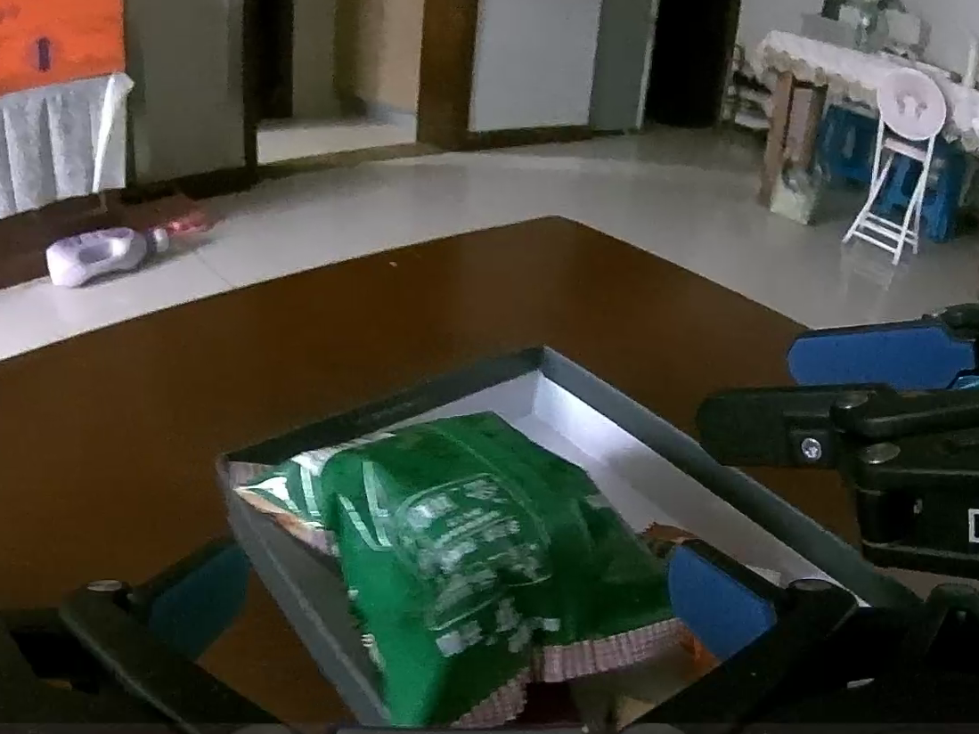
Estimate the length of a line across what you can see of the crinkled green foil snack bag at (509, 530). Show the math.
True size ~ 7.5 cm
Edge pixels: (364, 628), (588, 477)
Size in pixels = sqrt((588 - 364)**2 + (628 - 477)**2) = 270 px
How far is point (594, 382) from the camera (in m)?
0.30
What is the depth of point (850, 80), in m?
1.91
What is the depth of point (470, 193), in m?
2.21
